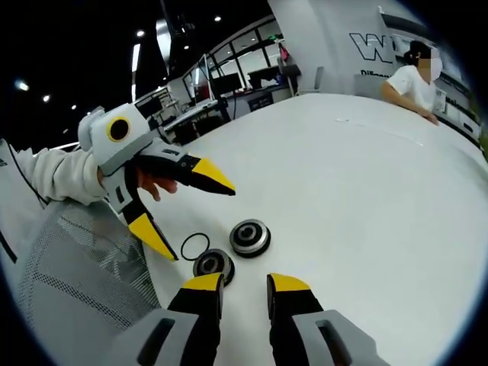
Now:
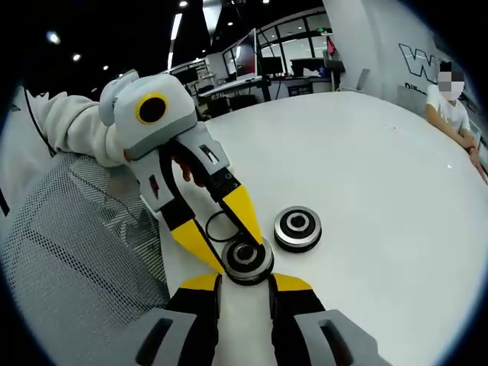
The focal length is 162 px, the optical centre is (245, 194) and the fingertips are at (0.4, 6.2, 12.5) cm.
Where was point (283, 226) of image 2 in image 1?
[236, 238]
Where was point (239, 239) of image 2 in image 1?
[205, 254]
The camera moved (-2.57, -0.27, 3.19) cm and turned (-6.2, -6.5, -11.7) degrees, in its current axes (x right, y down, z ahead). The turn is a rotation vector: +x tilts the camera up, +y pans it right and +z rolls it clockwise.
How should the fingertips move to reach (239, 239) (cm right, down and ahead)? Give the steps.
Same point in image 1: (205, 254)
Lens distortion: too large to triangulate
Depth ≈ 13.4 cm
Right of the camera = (x - centre x) × depth / focal length = (239 - 245) × 13.4 / 162 = -0.5 cm
Down from the camera = (y - centre y) × depth / focal length = (239 - 194) × 13.4 / 162 = 3.7 cm
Offset = (right, down, depth) - fingertips = (-0.5, 3.7, 13.4) - (0.4, 6.2, 12.5) = (-0.9, -2.5, 0.9) cm
Between the fingers? no
